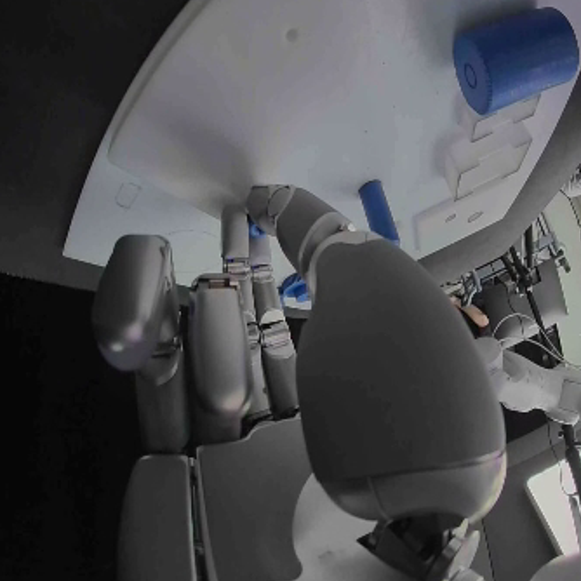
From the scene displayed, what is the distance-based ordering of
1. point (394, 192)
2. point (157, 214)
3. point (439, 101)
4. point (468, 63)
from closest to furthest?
point (468, 63) < point (439, 101) < point (157, 214) < point (394, 192)

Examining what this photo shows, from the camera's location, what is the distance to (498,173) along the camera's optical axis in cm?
13.0

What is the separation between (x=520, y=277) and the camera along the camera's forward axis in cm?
59.2

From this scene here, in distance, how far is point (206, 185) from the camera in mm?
111

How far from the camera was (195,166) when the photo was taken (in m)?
0.098

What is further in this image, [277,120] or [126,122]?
[277,120]

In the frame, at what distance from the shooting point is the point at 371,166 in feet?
0.439

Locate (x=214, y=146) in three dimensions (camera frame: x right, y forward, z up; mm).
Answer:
(-35, 94, 51)

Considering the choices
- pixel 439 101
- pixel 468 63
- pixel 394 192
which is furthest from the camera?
pixel 394 192

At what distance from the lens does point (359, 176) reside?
0.141m

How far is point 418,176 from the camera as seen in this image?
0.502ft

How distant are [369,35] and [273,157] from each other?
0.210 feet

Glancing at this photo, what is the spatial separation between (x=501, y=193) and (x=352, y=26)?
26.4 centimetres

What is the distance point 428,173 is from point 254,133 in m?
0.137

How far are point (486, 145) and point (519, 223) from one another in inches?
16.58

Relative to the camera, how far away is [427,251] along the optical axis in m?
0.313

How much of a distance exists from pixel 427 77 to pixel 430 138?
0.043 meters

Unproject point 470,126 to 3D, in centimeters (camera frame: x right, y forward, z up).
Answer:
(10.8, 10.0, 8.0)

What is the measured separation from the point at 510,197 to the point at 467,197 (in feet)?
0.413

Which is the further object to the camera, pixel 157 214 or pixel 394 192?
pixel 394 192

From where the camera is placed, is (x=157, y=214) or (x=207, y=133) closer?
(x=207, y=133)

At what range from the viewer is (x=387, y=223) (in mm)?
125

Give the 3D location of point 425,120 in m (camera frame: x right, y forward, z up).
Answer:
(0.077, 0.107, 0.079)
